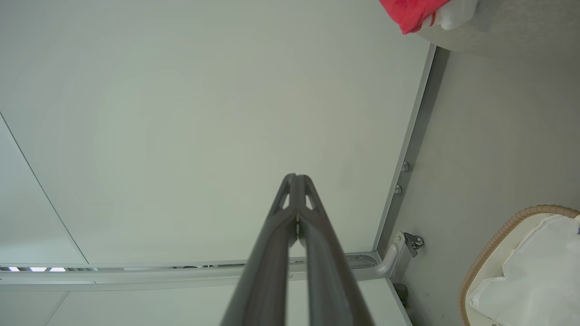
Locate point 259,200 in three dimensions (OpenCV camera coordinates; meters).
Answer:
(-0.099, 0.130, 0.760)

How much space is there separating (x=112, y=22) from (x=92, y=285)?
84.9 centimetres

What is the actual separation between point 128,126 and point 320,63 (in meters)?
0.545

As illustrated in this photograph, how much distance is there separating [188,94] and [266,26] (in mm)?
264

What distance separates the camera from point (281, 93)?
1.964 ft

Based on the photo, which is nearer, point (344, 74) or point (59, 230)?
point (344, 74)

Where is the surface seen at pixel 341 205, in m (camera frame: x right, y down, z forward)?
(0.188, 0.153, 0.797)

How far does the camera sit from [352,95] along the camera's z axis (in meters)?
0.612

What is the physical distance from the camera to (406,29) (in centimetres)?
19.3

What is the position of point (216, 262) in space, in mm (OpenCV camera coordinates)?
(-288, 399, 885)

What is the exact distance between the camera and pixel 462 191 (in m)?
0.565

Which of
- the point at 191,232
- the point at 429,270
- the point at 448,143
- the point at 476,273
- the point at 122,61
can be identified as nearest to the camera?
the point at 476,273

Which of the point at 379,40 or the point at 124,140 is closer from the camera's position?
the point at 379,40

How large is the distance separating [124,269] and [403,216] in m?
1.096

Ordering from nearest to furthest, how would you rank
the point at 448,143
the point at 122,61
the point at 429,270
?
1. the point at 122,61
2. the point at 448,143
3. the point at 429,270

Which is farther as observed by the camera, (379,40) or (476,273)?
(379,40)

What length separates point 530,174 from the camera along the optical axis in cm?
40.1

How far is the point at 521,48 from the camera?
188 millimetres

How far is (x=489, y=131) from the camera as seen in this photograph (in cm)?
48.6

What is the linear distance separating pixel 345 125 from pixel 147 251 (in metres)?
0.855

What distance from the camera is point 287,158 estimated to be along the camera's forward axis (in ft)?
2.271

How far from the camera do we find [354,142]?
26.88 inches

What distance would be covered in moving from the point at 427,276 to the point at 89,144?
1100 millimetres
